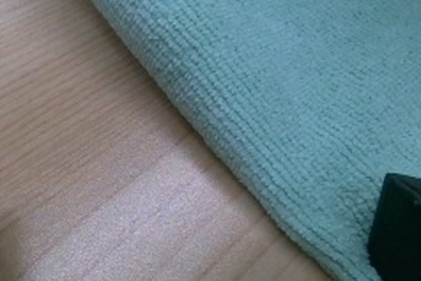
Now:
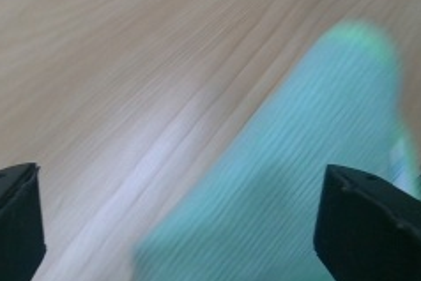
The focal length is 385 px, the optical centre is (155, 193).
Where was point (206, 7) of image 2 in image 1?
out of view
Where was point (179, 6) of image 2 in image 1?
out of view
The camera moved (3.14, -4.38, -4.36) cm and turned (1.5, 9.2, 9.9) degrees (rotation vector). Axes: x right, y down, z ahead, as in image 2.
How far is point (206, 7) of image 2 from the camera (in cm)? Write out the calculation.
Same point in image 1: out of view, so can't triangulate
Depth ≈ 23.2 cm
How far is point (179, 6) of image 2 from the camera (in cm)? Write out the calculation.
Same point in image 1: out of view, so can't triangulate
Depth ≈ 23.0 cm
